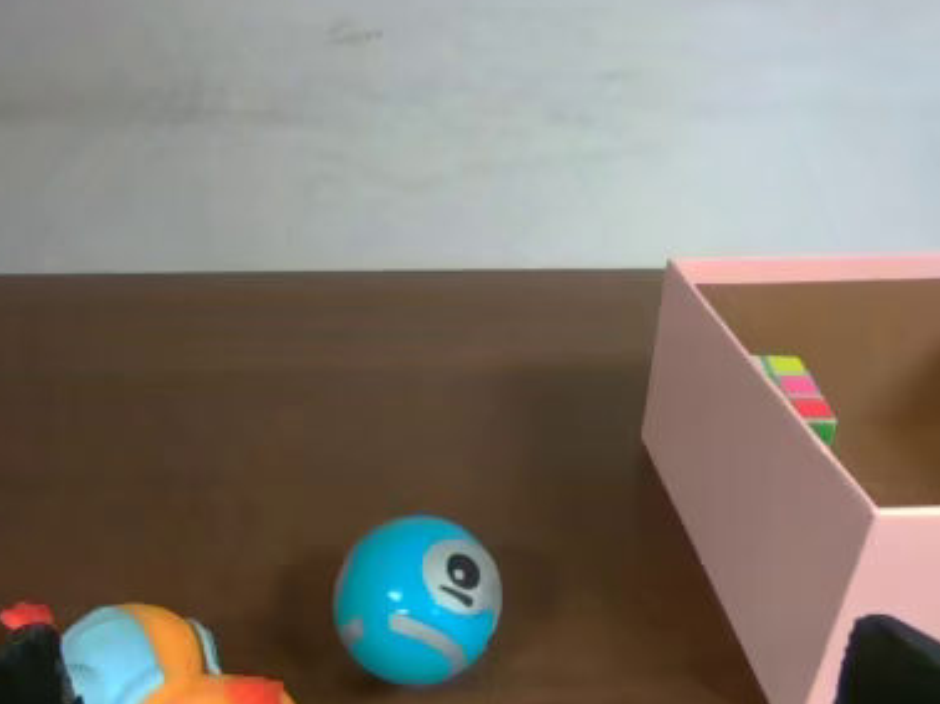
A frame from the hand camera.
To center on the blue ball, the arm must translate left.
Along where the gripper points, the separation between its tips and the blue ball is 136mm.
